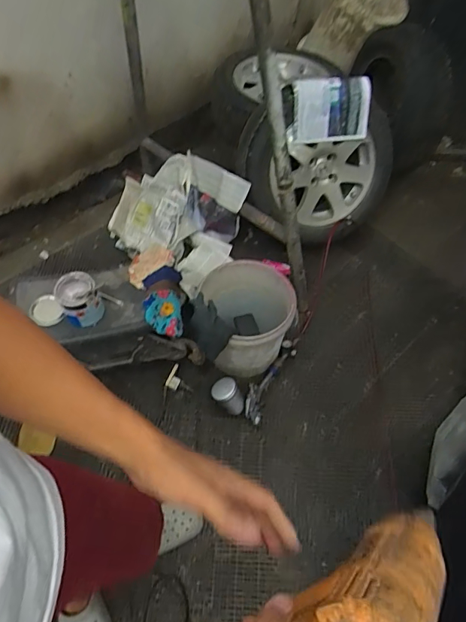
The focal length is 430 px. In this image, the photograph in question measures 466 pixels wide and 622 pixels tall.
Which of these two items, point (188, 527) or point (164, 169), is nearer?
point (188, 527)

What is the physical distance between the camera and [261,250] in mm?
1751

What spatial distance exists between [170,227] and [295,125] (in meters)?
0.55

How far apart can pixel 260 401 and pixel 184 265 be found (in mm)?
624

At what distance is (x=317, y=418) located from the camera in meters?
1.40

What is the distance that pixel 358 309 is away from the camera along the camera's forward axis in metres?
1.60

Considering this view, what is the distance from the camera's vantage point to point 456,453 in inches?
41.12

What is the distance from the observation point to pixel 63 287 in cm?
118.1

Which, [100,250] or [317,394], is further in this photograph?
[100,250]

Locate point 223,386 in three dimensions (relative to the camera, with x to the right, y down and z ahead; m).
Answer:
(-0.028, 0.233, 1.338)

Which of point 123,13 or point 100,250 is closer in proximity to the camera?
point 123,13

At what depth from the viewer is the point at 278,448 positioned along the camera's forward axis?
135.0 centimetres

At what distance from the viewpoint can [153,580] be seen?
113.6 centimetres

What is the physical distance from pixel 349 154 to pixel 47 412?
1409 mm

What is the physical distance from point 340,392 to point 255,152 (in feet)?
2.77

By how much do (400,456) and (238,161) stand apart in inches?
45.28

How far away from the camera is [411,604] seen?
0.924 feet

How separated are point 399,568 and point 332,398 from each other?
1.16 m

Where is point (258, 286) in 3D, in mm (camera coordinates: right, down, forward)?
(81, -76, 1384)

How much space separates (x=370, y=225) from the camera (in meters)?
1.68

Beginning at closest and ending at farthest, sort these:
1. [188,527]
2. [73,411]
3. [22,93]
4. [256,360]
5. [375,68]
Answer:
[73,411] → [188,527] → [256,360] → [22,93] → [375,68]

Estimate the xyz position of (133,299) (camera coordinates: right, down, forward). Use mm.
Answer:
(-283, -32, 1247)

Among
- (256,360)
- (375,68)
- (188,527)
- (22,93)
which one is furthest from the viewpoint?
(375,68)
